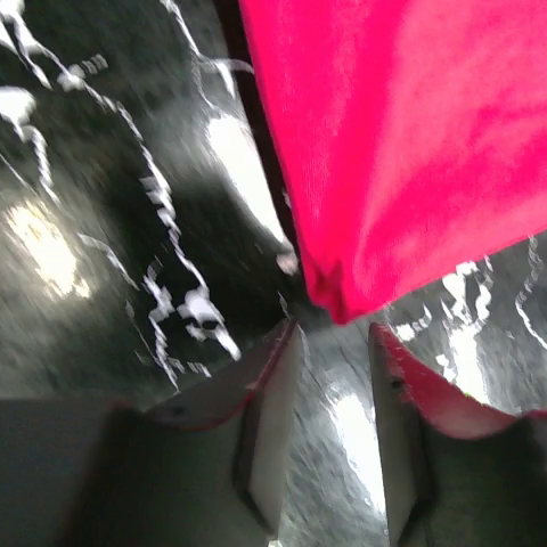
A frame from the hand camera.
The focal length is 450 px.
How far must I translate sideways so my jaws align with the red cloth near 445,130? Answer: Right 3.6 cm
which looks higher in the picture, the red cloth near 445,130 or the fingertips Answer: The red cloth near 445,130
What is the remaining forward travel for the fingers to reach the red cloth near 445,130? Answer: 4.7 cm
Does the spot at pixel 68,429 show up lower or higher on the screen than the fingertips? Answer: Lower
